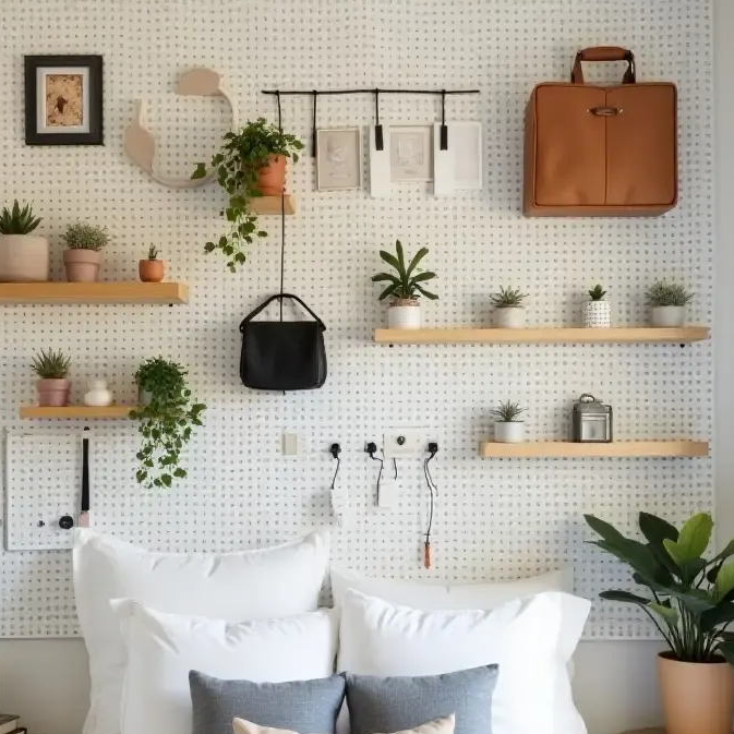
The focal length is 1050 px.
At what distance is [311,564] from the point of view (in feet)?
9.36

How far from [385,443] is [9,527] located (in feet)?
3.66

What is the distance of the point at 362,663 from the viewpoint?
2.56m

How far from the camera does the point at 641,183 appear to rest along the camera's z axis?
9.55ft

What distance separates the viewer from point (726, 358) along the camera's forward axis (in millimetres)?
3066

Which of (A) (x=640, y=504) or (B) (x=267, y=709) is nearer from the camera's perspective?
(B) (x=267, y=709)

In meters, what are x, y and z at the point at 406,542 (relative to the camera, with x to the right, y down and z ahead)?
(0.11, 0.51, 3.02)

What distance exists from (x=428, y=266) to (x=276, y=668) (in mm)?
1244

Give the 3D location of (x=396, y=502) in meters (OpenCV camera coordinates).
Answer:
(0.09, 0.39, 3.03)

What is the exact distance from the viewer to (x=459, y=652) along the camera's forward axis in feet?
8.25

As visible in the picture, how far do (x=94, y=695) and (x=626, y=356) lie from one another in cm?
178

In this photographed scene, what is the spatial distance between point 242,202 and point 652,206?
1126mm

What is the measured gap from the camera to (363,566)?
3015mm

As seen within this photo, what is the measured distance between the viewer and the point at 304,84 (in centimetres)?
310

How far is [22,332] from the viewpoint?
3057 mm

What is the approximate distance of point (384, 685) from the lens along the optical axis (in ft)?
7.79

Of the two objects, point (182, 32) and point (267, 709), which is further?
point (182, 32)

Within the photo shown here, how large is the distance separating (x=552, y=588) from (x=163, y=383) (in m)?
1.23

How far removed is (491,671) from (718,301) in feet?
4.39

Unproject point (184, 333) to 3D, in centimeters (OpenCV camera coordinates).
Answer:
(-53, -10, 306)
